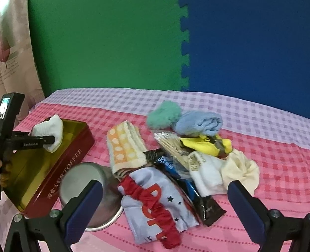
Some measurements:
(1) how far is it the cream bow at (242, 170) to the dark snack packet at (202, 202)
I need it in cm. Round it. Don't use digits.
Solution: Eight centimetres.
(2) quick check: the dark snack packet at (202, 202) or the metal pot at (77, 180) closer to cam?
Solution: The dark snack packet.
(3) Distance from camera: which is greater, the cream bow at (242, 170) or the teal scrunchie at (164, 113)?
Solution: The teal scrunchie.
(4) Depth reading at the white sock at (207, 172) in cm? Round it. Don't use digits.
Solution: Twenty centimetres.
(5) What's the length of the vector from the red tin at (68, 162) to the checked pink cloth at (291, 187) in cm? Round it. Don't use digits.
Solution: Forty-five centimetres.
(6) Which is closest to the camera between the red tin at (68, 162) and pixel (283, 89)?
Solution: The red tin at (68, 162).
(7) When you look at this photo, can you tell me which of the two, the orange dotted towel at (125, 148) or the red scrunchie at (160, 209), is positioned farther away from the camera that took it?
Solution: The orange dotted towel.
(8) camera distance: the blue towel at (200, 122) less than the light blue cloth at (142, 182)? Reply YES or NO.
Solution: NO.
